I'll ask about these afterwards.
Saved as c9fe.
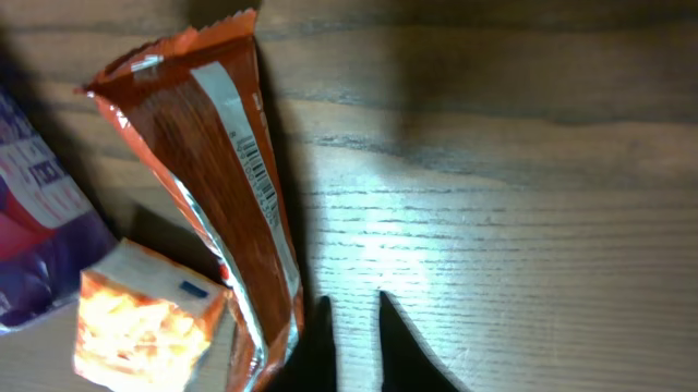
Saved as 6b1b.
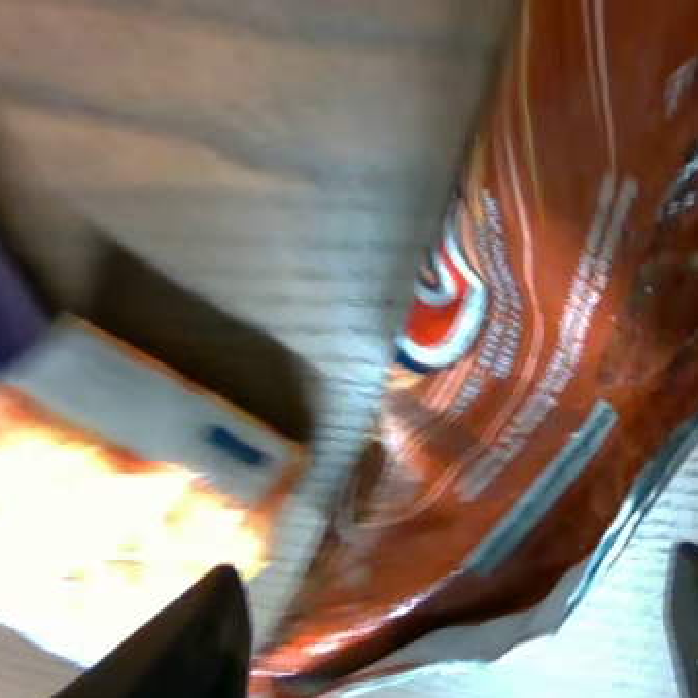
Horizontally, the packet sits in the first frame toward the left.
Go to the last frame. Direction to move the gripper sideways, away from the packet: left.
